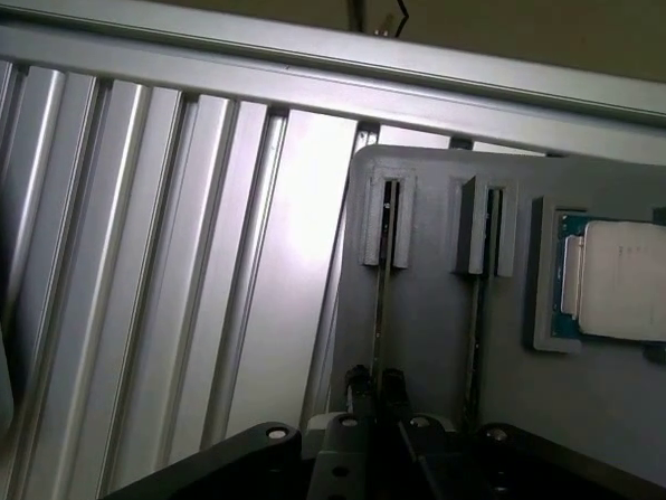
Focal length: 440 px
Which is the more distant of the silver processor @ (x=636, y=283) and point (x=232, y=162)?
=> Point (x=232, y=162).
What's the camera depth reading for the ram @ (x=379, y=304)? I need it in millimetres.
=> Approximately 173 mm.
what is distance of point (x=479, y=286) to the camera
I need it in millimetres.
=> Approximately 171 mm.
